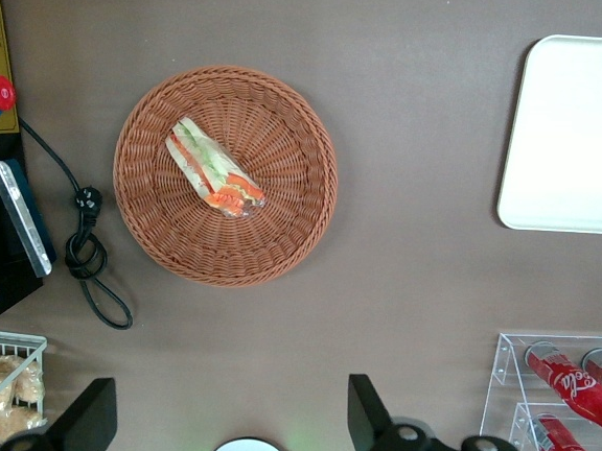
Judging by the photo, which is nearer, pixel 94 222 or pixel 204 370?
pixel 94 222

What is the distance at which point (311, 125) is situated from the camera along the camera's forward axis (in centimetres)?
52.8

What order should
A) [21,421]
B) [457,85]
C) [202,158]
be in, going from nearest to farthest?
1. [202,158]
2. [457,85]
3. [21,421]

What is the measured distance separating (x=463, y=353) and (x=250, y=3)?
2.004 ft

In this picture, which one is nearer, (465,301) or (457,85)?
(457,85)

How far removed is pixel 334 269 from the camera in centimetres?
61.8

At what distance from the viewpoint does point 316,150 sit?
1.777ft

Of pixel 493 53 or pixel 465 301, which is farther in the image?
pixel 465 301

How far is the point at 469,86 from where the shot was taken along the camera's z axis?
564mm

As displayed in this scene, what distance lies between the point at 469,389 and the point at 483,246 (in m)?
0.246

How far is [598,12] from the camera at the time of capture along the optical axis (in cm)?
54.8

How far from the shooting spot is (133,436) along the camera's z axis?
67.5cm

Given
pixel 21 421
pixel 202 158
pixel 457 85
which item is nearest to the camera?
pixel 202 158

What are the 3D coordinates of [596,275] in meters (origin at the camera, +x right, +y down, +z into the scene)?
(0.454, 0.076, 0.632)

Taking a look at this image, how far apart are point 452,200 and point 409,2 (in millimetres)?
278

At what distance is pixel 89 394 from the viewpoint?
0.417 ft

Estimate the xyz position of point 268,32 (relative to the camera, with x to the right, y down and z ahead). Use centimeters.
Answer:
(-4.4, -25.8, 54.0)

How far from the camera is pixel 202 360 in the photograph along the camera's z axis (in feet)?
2.121

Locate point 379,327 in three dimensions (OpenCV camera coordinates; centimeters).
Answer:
(12.4, 16.1, 64.2)

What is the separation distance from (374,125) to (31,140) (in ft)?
1.586

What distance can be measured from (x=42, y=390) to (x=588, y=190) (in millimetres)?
877

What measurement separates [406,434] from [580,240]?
0.647m

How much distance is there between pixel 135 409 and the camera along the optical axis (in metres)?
0.663
